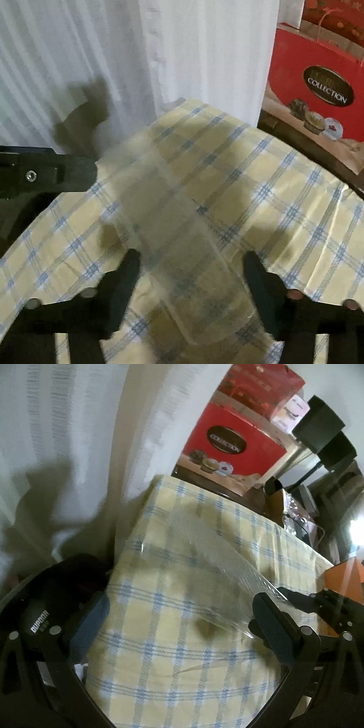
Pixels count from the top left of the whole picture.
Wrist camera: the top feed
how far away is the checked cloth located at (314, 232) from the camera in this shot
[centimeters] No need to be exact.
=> Approximately 14 cm
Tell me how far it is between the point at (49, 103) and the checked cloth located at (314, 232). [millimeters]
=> Approximately 368 mm
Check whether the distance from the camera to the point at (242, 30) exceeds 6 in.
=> Yes
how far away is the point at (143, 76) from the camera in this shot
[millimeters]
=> Approximately 233 mm
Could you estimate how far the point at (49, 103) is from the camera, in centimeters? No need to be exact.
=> Approximately 25 cm
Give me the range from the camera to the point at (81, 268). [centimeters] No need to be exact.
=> Approximately 14 cm
